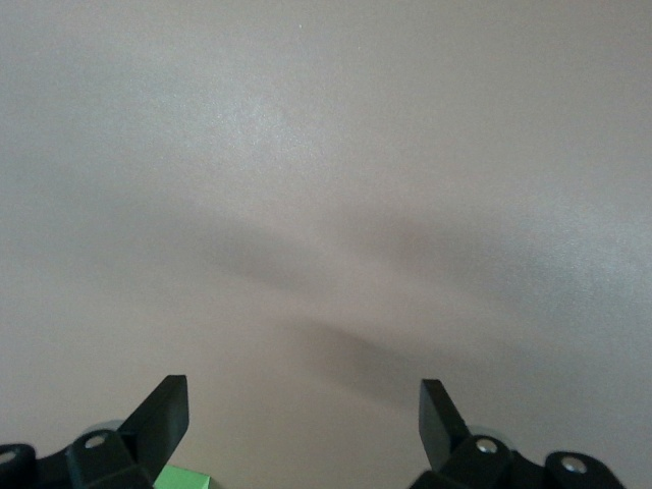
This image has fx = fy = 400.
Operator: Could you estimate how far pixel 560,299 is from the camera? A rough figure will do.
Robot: about 25 cm
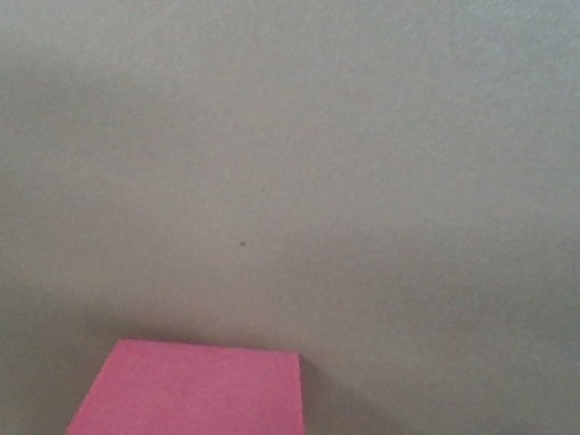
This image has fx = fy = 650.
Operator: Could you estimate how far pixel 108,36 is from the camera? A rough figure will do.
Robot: about 18 cm
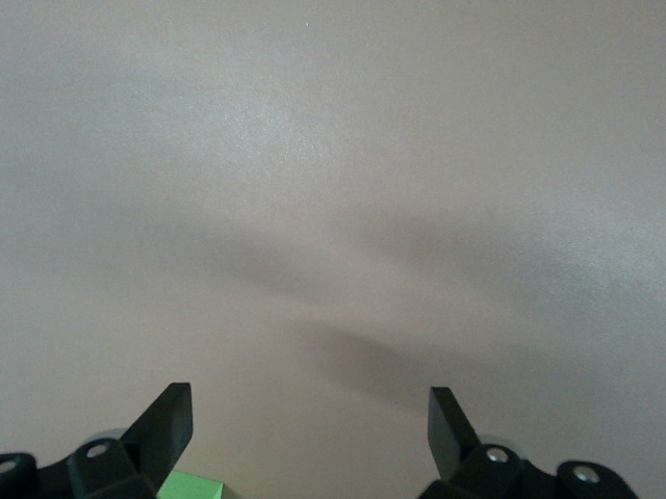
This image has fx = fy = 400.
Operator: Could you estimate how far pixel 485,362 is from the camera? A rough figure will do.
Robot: about 26 cm
